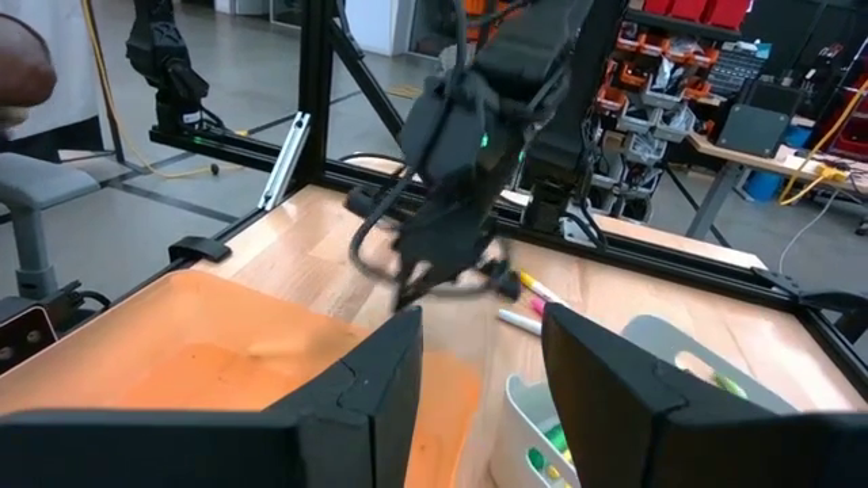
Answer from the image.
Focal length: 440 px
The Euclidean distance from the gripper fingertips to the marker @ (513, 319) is 371 millimeters.
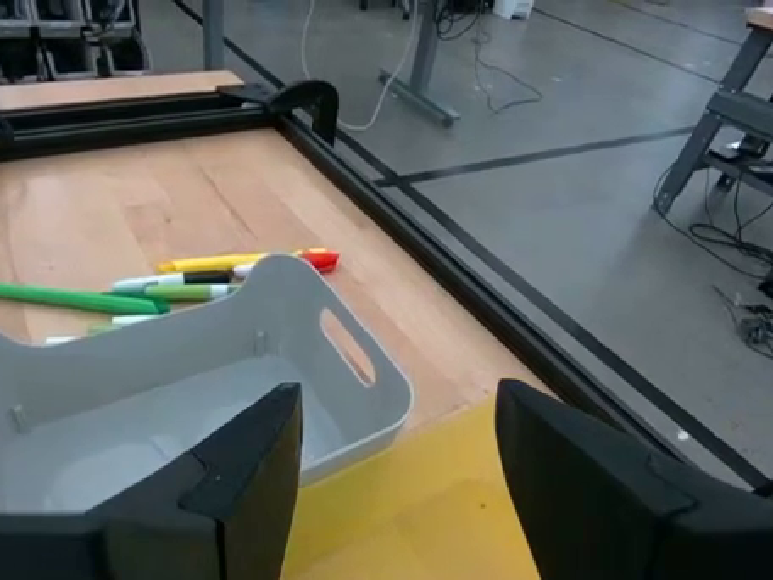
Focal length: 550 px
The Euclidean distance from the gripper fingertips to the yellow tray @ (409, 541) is 207 millimeters.
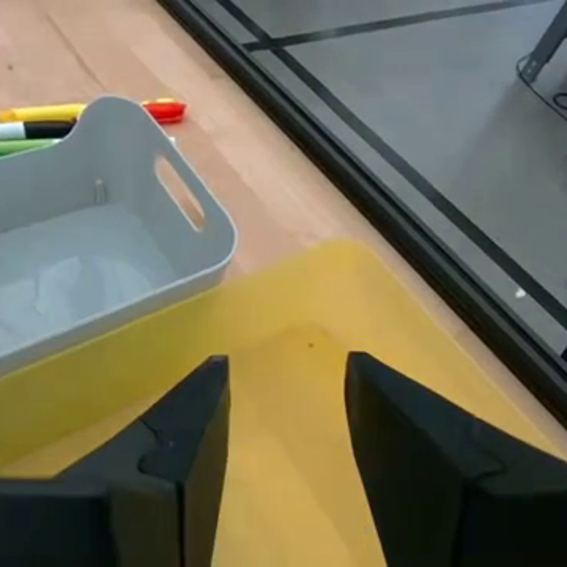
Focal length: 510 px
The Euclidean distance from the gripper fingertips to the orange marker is 345 millimeters.
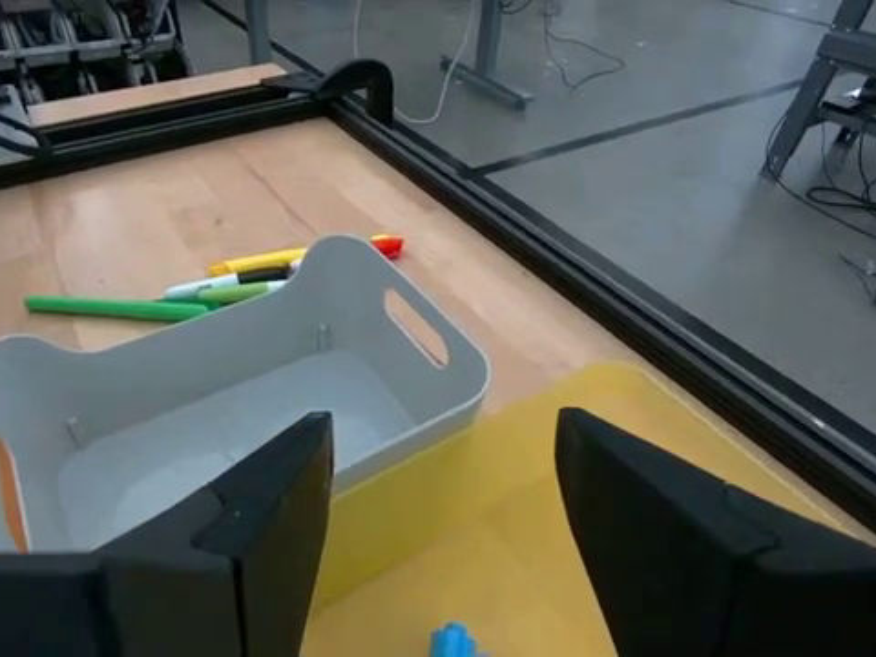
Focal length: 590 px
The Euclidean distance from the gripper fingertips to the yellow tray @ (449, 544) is 185 millimeters.
